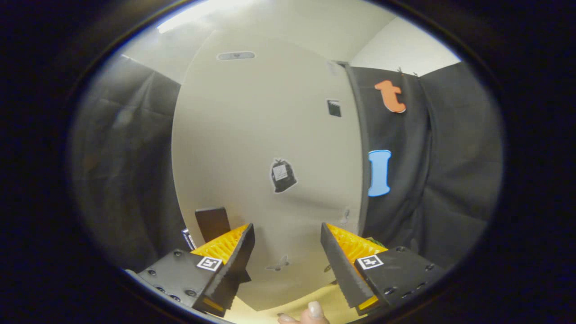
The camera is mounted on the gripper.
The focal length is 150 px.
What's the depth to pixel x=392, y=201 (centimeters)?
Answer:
74.6 cm
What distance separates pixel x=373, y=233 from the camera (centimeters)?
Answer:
80.9 cm
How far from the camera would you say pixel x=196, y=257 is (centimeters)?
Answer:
6.2 cm
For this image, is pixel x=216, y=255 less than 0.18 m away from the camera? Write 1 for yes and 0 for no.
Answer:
1
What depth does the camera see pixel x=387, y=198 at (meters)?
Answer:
0.753 m
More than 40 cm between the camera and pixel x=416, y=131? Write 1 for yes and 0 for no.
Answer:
1
